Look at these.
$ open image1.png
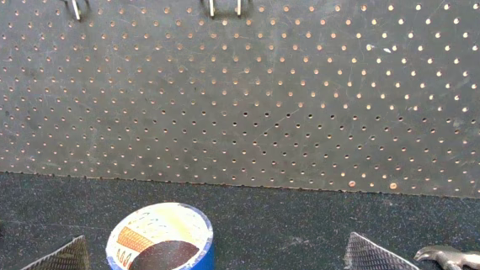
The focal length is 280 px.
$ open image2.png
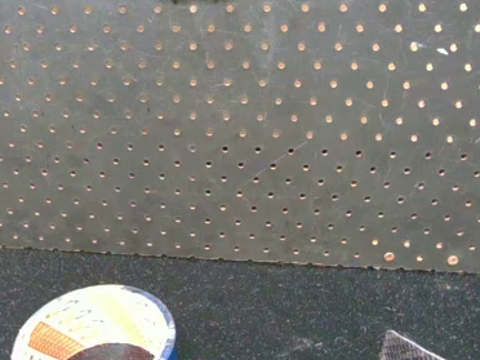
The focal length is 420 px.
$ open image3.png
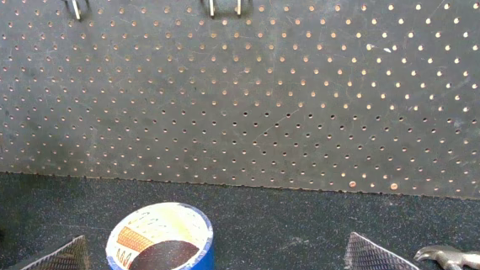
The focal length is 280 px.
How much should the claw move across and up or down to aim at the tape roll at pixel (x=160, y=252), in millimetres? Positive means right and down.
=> (-61, 149)
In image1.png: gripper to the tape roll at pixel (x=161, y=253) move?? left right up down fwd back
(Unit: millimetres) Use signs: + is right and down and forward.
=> (-60, 151, 126)
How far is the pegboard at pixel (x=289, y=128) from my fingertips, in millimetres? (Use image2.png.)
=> 252
